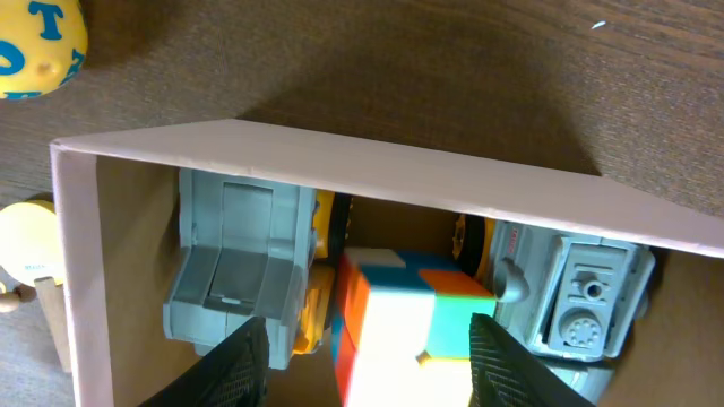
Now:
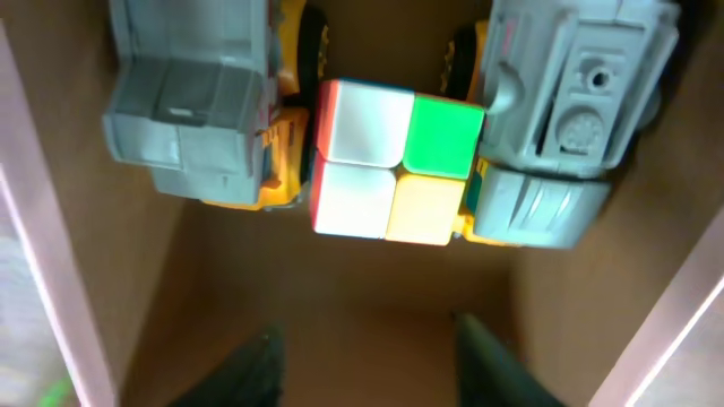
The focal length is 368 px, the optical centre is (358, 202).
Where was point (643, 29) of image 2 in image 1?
[625, 251]
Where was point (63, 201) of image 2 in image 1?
[116, 380]
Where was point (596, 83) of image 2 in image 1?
[591, 293]
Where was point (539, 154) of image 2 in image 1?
[545, 343]
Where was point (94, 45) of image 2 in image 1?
[161, 238]
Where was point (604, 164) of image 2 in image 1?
[605, 354]
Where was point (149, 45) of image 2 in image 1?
[207, 238]
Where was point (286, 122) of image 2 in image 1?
[316, 290]
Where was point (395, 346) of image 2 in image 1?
out of view
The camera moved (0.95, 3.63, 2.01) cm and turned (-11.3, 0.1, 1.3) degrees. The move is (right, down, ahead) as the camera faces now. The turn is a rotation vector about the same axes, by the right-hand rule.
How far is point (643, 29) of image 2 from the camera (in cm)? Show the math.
Match in image 1: (625, 251)
Lens distortion: small
Without the rotation = (625, 251) rotated by (11.3, -0.1, -1.3) degrees = (623, 172)
Disparity in y = 172 - 29 = 143 px
Pixels from centre = 172 - 202 = -30 px
Depth = (focal length × move down - pixels from centre × move ahead) / disparity = (368 × 3.63 - (-30) × 2.01) / 143 = (1335.84 - (-60.3)) / 143 = 1396.14 / 143 = 9.8 cm
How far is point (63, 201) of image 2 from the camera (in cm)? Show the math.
Match in image 1: (116, 380)
Lens distortion: small
Without the rotation = (116, 380) rotated by (11.3, -0.1, -1.3) degrees = (135, 302)
Disparity in y = 302 - 201 = 101 px
Pixels from centre = 302 - 202 = 100 px
Depth = (focal length × move down - pixels from centre × move ahead) / disparity = (368 × 3.63 - 100 × 2.01) / 101 = (1335.84 - 201) / 101 = 1134.84 / 101 = 11.2 cm
